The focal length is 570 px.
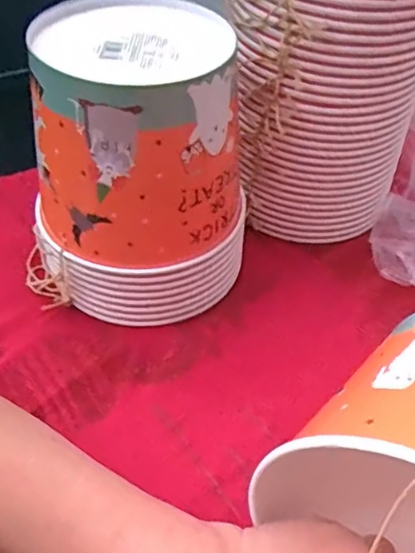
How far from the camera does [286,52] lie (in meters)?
0.40

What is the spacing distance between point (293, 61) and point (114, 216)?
168 millimetres

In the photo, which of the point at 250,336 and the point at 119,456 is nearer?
the point at 119,456

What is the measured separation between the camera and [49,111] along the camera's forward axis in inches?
13.80

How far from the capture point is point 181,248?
40.1 cm

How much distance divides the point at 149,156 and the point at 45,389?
17.8cm

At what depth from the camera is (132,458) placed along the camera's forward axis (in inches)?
14.32

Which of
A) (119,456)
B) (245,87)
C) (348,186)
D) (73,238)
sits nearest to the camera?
(119,456)

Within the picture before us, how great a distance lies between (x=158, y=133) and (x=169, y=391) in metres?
0.17

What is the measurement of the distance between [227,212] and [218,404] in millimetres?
139

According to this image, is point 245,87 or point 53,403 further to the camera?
point 245,87

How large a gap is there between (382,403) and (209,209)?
19.8 cm

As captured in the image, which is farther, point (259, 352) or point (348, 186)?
point (348, 186)

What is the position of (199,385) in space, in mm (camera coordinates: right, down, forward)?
(-6, 78, 401)

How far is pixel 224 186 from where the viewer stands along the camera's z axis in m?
0.40

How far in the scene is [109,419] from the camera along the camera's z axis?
1.248 ft

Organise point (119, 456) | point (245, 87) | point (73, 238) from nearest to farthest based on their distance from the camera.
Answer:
1. point (119, 456)
2. point (73, 238)
3. point (245, 87)

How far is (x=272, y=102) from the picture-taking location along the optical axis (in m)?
0.43

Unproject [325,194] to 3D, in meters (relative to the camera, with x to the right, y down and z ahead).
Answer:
(0.105, -0.072, 0.500)

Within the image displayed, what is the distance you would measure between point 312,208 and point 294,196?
0.02m

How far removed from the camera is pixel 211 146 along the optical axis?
36.7 cm

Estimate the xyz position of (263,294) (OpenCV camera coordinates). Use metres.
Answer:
(0.046, 0.015, 0.461)

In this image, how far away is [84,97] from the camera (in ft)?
1.06
